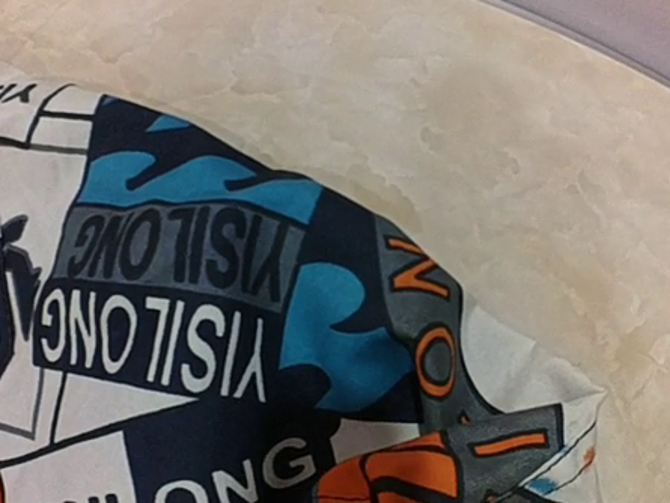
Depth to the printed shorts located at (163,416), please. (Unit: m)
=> 0.117 metres
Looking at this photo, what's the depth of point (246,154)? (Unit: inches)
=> 5.9 inches
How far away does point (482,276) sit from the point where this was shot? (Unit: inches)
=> 6.0 inches
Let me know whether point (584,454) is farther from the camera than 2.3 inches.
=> yes
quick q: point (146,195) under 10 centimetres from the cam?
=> no
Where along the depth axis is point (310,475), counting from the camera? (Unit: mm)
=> 124 millimetres
